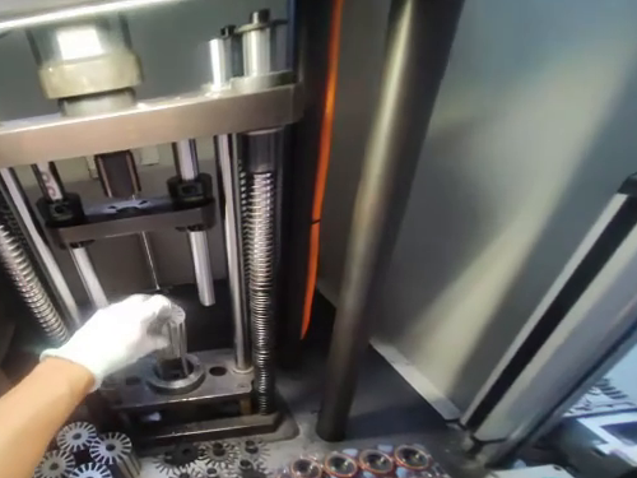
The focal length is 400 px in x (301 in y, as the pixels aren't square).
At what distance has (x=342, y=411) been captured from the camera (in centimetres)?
53.1

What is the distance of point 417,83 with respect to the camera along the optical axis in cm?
30.2

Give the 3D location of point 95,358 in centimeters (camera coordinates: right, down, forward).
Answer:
(-18.7, 13.9, 30.2)

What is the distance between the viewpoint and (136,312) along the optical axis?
0.358 meters

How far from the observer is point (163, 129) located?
271mm

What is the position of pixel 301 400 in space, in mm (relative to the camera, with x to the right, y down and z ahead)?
(-17, 324, 610)

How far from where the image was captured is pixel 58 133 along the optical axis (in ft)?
0.781

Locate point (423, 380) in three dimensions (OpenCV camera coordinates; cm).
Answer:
(15.6, 29.5, 70.5)

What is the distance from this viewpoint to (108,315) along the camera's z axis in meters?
0.350

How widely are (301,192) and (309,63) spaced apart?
6.07 inches

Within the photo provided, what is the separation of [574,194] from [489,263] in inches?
5.28

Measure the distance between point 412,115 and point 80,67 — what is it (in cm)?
21.5

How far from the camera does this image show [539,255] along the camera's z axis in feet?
1.655

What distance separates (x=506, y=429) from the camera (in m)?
0.508

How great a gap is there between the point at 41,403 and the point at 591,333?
0.429 m

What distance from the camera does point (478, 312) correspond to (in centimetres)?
59.1
